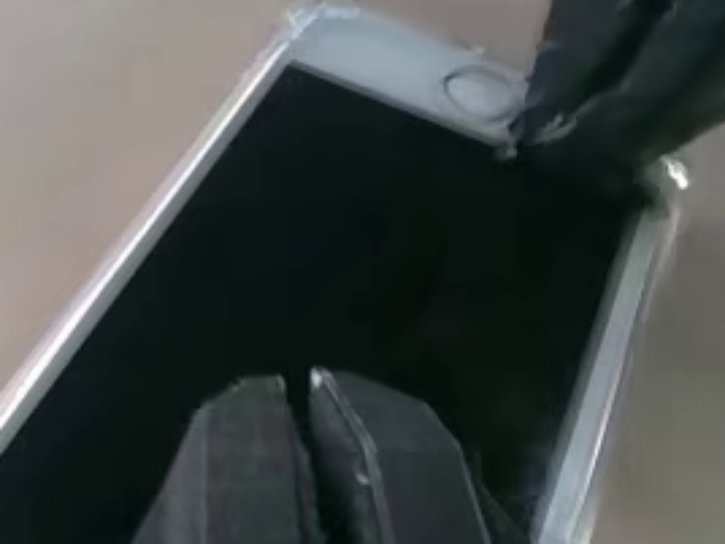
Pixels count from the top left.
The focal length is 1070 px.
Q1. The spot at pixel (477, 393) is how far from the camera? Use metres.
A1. Approx. 0.121m.

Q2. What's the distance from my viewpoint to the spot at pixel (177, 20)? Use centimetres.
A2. Approx. 16.4cm.

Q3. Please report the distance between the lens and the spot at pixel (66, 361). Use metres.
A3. Approx. 0.113m.

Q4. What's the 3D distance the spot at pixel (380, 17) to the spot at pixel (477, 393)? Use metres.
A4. Approx. 0.070m.

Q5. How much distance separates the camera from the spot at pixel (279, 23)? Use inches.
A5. Approx. 6.5in.

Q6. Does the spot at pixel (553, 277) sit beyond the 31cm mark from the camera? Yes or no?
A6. No.

